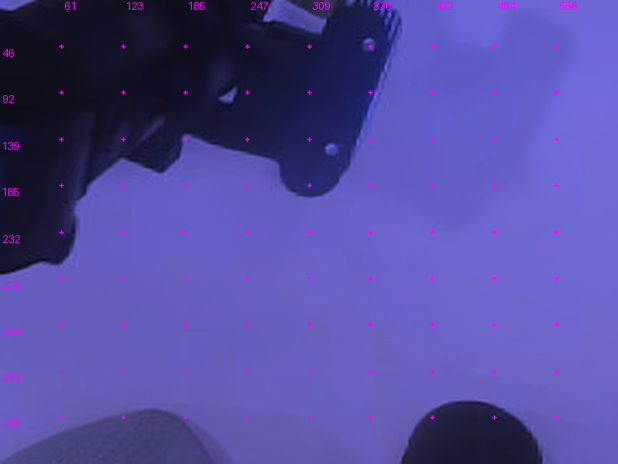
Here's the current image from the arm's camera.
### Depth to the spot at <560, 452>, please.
about 606 millimetres

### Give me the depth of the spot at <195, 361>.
about 655 millimetres

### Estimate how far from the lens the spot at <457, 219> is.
about 566 millimetres

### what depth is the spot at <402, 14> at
about 530 millimetres

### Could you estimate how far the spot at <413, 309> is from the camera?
about 596 millimetres

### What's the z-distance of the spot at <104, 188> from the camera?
about 624 millimetres

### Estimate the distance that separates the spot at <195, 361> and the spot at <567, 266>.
about 234 millimetres

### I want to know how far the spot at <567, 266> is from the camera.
about 558 millimetres

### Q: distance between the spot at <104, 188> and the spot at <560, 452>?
about 301 millimetres

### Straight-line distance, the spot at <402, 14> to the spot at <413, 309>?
about 168 millimetres

